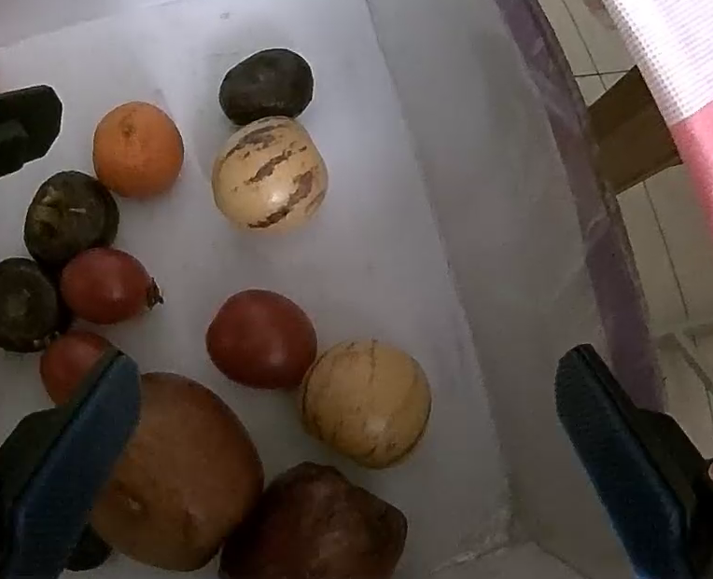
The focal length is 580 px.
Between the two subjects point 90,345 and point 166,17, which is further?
point 166,17

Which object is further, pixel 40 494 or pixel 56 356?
pixel 56 356

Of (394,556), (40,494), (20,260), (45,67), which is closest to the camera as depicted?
(40,494)

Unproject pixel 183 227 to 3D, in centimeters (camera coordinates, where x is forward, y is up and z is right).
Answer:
(23.3, 2.5, -7.3)

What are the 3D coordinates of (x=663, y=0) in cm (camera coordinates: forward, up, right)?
(6.7, 4.0, 4.5)

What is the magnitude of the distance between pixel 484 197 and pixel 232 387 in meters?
0.119

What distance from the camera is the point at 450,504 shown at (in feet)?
0.712

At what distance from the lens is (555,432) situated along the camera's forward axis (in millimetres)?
171

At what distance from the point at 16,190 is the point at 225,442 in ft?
0.514

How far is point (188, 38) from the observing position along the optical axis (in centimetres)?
25.3

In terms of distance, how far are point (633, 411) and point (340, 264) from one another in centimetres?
15.9

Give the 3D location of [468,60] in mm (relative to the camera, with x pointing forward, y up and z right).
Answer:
(176, 75, 37)

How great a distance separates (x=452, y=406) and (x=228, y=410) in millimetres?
89

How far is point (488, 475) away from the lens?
0.722 ft

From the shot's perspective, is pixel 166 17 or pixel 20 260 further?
pixel 166 17

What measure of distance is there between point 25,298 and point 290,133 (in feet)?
0.404

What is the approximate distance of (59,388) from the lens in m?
0.189

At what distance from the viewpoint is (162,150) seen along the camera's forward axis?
0.702ft

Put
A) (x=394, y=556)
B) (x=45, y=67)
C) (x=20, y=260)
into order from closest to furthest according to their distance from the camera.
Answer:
(x=394, y=556)
(x=20, y=260)
(x=45, y=67)

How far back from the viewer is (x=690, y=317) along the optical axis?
730 mm

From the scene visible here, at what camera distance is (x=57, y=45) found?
0.813 ft

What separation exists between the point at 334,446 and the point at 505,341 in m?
0.071

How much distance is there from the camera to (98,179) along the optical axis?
22.1cm
